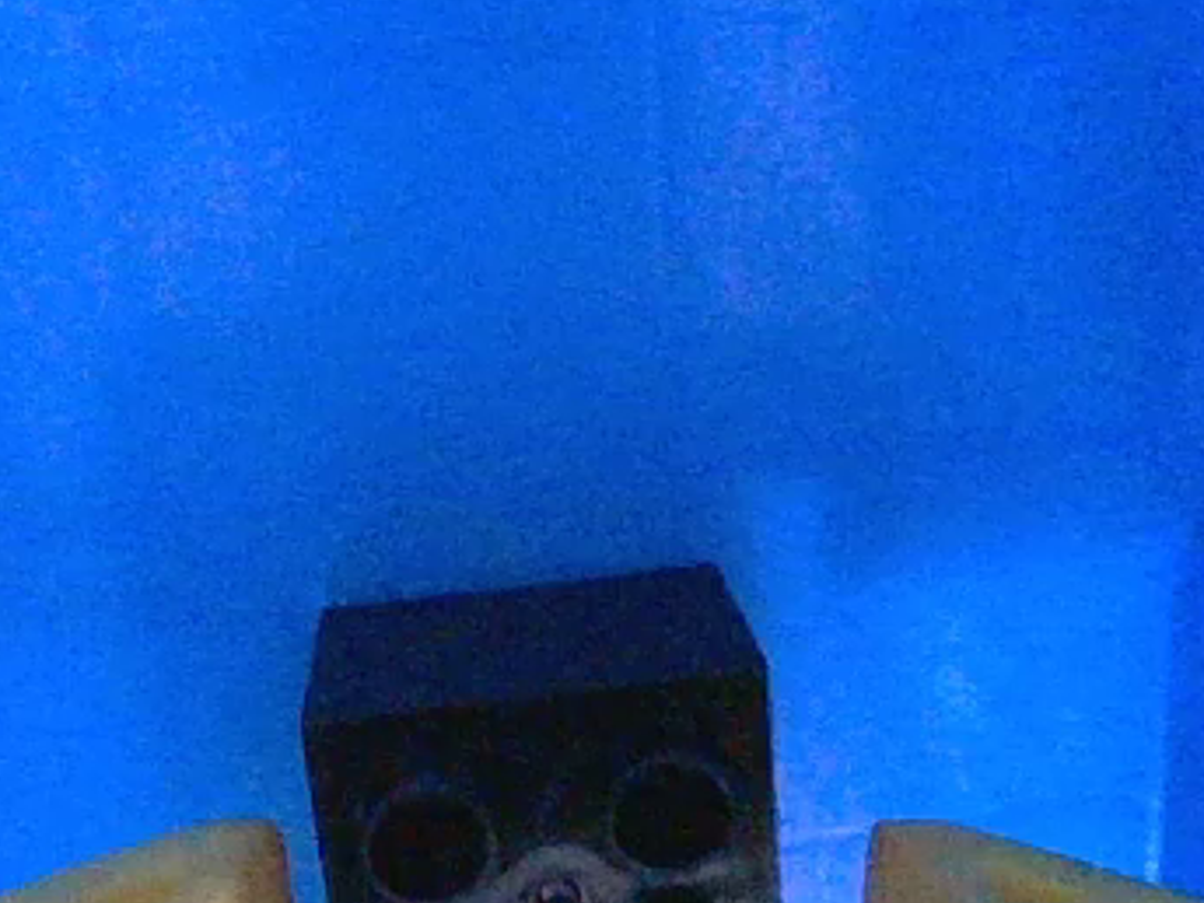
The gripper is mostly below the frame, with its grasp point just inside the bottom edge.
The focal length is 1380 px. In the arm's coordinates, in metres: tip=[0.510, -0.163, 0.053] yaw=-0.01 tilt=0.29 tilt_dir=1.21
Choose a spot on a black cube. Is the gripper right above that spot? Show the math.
Black cube: at (537, 824)
Spot straight below the gripper: (573, 883)
Error right in the image ~ -0.002 m
Error up in the image ~ 0.005 m
Image right, in the arm's axes = (cos(yaw), sin(yaw)) = (cos(-0.01), sin(-0.01)) = (1.000, -0.010)
Image up, in the arm's axes = (-sin(yaw), cos(yaw)) = (0.010, 1.000)
Move = error right * image right + error up * image up = -0.002 * (1.000, -0.010) + 0.005 * (0.010, 1.000) = (-0.002, 0.005) m
Target = tip + move = (0.510, -0.163) + (-0.002, 0.005) = (0.508, -0.158) m
Distance to move = sqrt((-0.002)**2 + 0.005**2) = 0.005 m
Lined up (within 0.02 m)? 0.005 < 0.02, so yes
